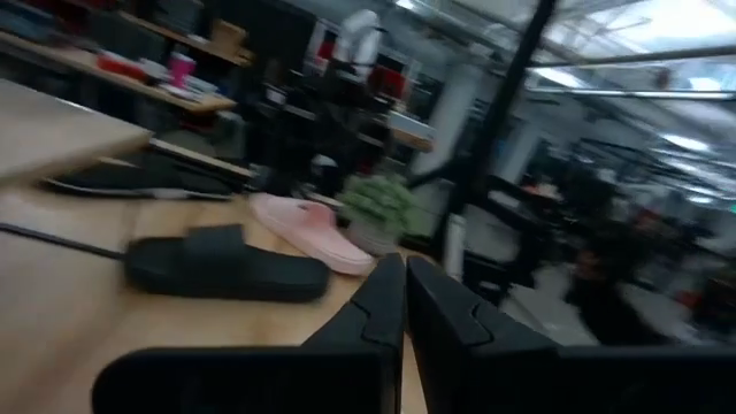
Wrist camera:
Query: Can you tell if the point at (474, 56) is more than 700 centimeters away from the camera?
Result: No.
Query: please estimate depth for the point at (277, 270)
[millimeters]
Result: 458 millimeters.
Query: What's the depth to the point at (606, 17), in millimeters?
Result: 3933 millimeters.
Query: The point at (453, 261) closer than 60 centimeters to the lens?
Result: No.
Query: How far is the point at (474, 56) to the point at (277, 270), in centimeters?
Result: 509.1 centimeters.
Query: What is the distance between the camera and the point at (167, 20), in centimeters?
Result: 384.9 centimeters.
